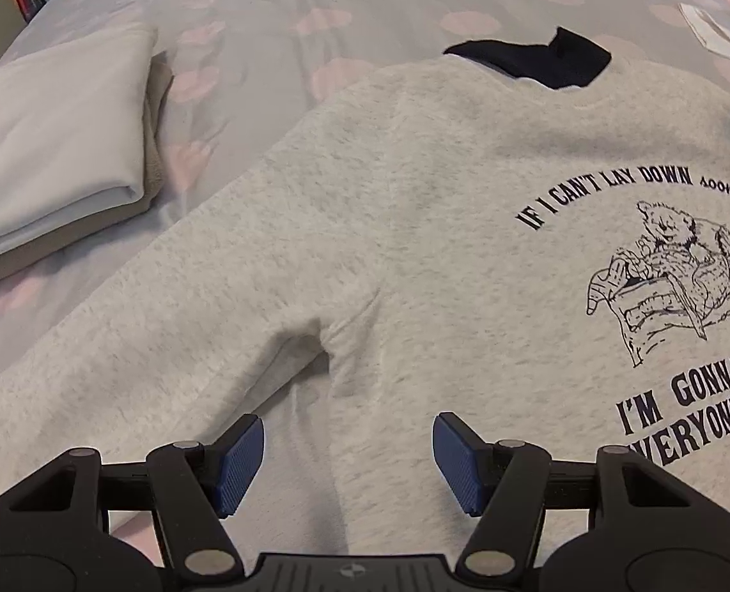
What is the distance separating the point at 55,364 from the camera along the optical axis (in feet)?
0.881

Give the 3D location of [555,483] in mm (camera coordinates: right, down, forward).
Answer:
(41, 40, 93)

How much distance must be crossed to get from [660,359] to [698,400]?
3.6cm

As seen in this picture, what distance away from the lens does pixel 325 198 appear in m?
0.328

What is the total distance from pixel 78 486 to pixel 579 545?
8.8cm

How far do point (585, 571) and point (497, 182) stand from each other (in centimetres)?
30.7

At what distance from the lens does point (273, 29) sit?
0.524m

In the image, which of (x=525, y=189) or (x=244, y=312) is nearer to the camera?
(x=244, y=312)

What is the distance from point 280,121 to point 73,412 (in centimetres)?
29.8

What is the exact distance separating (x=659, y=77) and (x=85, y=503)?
0.494m

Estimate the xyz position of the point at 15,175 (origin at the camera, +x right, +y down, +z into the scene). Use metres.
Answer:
(-0.284, -0.102, 0.309)

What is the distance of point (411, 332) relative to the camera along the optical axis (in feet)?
0.881

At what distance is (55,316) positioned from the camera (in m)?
0.326

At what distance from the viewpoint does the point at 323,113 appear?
0.349 metres

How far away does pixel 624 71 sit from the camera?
1.171 feet

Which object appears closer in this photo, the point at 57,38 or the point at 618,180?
the point at 618,180

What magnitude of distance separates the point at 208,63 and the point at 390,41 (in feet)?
0.699

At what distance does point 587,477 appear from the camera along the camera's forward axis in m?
0.090

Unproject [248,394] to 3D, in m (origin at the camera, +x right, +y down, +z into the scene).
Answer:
(-0.063, 0.053, 0.253)

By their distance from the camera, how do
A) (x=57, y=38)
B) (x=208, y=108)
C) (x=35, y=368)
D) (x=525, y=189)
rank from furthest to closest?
(x=57, y=38) → (x=208, y=108) → (x=525, y=189) → (x=35, y=368)

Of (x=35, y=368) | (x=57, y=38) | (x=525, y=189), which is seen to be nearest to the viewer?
(x=35, y=368)

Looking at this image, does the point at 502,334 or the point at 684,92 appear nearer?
the point at 502,334

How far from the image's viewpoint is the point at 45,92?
354mm
